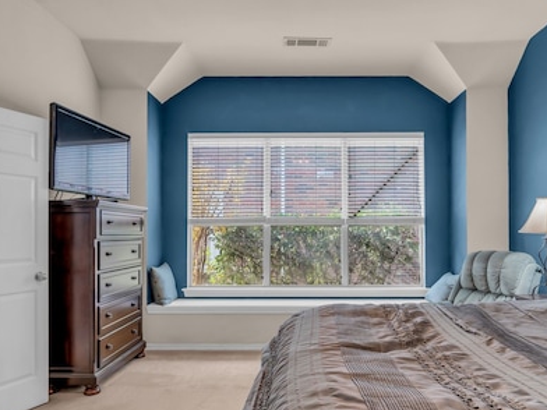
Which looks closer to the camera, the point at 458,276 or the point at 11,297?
the point at 11,297

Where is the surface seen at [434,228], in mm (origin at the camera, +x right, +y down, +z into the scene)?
(1679, 242, 4988)

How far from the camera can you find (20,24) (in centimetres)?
343

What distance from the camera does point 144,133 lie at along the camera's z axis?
184 inches

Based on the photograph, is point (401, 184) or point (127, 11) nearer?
point (127, 11)

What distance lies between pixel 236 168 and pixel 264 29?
5.13 feet

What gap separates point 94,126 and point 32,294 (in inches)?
56.0

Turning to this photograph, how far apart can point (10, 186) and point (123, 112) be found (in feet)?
5.97

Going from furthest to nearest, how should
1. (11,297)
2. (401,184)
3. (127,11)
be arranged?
(401,184)
(127,11)
(11,297)

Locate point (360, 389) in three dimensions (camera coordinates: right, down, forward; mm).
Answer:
(189, 400, 1027)

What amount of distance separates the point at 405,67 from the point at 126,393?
3.81m

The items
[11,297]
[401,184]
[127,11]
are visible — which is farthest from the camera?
[401,184]

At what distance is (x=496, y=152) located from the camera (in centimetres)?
451

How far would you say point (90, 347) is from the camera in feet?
11.2

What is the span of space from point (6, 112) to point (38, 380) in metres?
1.72

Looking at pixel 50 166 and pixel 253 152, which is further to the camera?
pixel 253 152

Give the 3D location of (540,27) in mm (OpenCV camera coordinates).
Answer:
(2119, -1406, 3836)

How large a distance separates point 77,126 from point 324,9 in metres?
2.02

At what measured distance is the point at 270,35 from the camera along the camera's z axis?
4.11 meters

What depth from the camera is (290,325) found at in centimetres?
192

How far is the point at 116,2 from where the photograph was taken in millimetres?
3578

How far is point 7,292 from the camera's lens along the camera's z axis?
301cm

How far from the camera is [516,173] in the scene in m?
4.31
